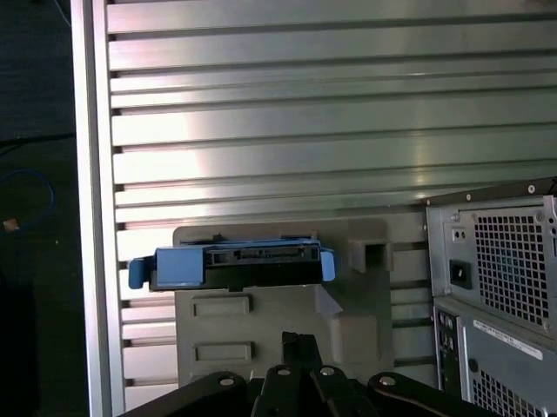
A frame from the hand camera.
What's the camera depth reading for the point at (371, 204)?
Answer: The point at (371, 204) is at a depth of 35.8 centimetres.
Looking at this photo, what's the depth of the point at (235, 235)?
Answer: The range from the camera to the point at (235, 235) is 34.6 centimetres.
I want to know how far the point at (374, 232) is from the camera.
Answer: The z-distance from the camera to the point at (374, 232) is 35.3 centimetres.
